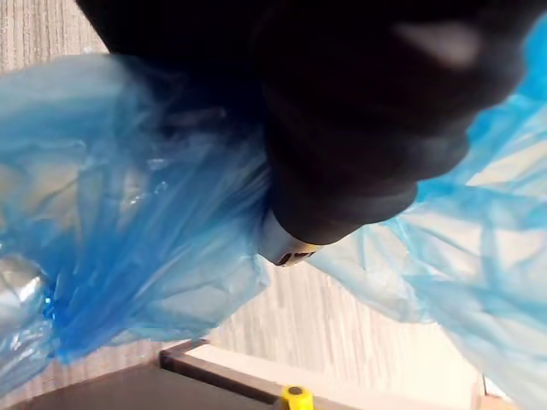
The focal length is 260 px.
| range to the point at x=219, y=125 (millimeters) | 97 |
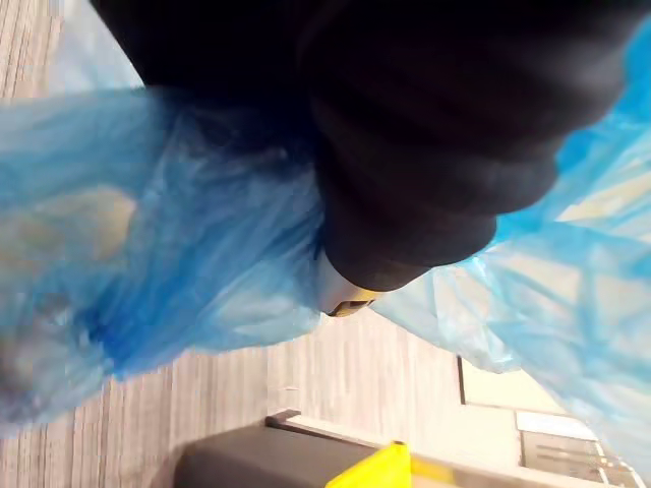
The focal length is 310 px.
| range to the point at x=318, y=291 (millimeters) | 121 |
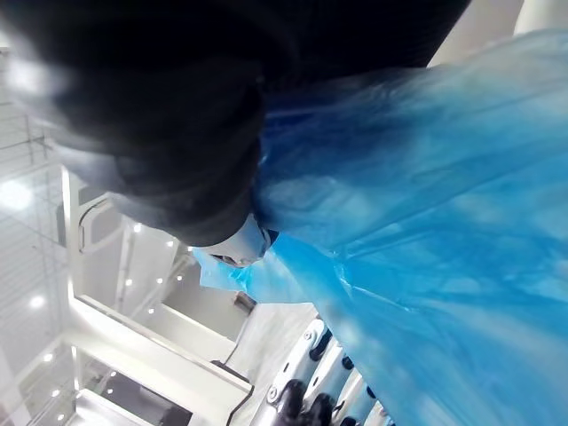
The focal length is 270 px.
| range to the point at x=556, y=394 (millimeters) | 119 |
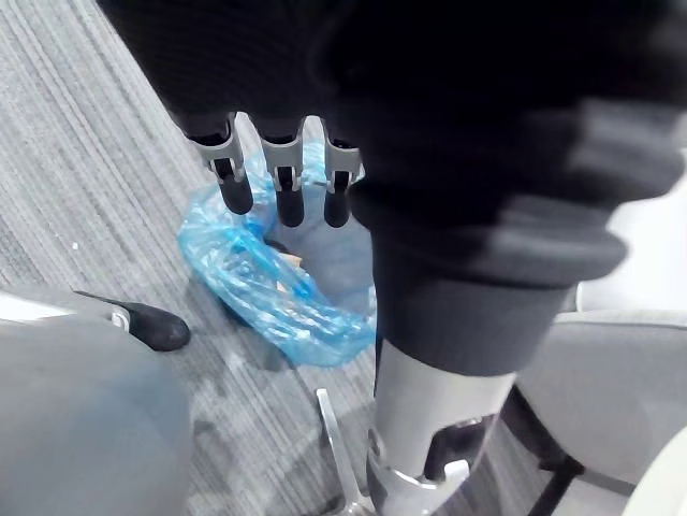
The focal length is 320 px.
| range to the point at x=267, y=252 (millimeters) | 316 |
